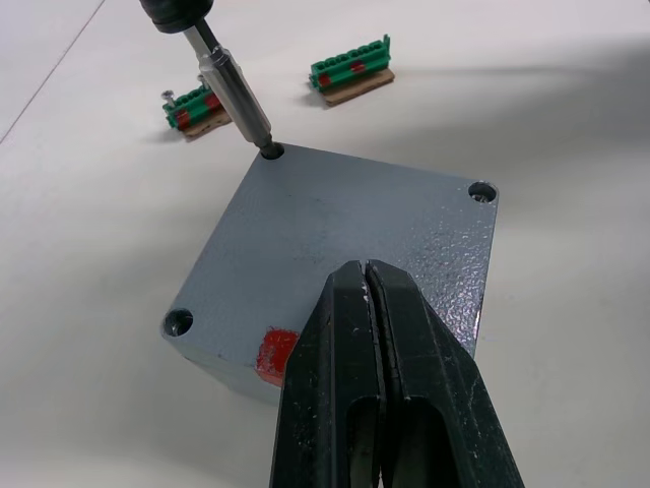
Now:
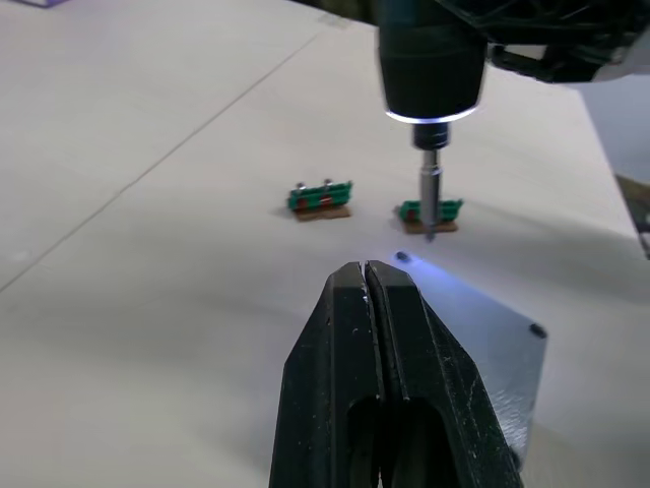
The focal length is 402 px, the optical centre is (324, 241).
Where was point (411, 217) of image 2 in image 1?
[327, 82]
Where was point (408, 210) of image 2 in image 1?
[320, 76]
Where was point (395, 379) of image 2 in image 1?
on the gripper
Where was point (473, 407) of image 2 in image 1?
on the gripper
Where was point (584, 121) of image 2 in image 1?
out of view
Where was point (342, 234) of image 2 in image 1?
hidden
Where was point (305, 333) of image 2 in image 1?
on the gripper
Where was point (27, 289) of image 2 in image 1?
out of view
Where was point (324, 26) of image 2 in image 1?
out of view
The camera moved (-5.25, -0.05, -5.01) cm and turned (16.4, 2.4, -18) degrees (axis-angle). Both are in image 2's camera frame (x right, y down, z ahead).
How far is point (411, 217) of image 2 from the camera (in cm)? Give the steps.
Match in image 1: (327, 82)
Lens distortion: small
Without the rotation = (327, 82) rotated by (-16.4, -2.4, 18) degrees = (339, 208)
Shift in x = 339 - 411 = -72 px
Pixels from centre = 339 - 324 = 15 px
Depth = (focal length * move right - pixels from centre * move ahead) / shift = (402 * (-5.25) - 15 * (-5.01)) / (-72) = (-2110.5 - (-75.15)) / (-72) = -2035.35 / (-72) = 28.3 cm
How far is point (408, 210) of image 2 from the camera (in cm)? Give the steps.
Match in image 1: (320, 76)
Lens distortion: small
Without the rotation = (320, 76) rotated by (-16.4, -2.4, 18) degrees = (335, 201)
Shift in x = 335 - 408 = -73 px
Pixels from centre = 335 - 324 = 11 px
Depth = (focal length * move right - pixels from centre * move ahead) / shift = (402 * (-5.25) - 11 * (-5.01)) / (-73) = (-2110.5 - (-55.11)) / (-73) = -2055.39 / (-73) = 28.2 cm
